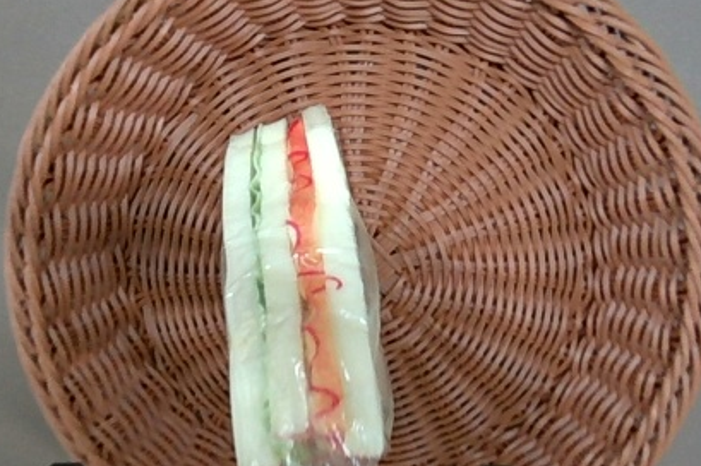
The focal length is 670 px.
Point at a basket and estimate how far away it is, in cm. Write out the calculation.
Position in the image: (556, 185)
Edges: (43, 407), (687, 96)
Span in pixels = sqrt((687 - 43)^2 + (407 - 96)^2) = 715 px
True span: about 29.1 cm
Distance = focal length * true span / span in pixels = 670 * 29.1 / 715 = 27.3 cm
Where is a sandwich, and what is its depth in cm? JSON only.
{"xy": [302, 307], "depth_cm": 22.4}
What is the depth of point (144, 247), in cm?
31.4
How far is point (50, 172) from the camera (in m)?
0.27
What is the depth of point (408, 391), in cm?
32.1
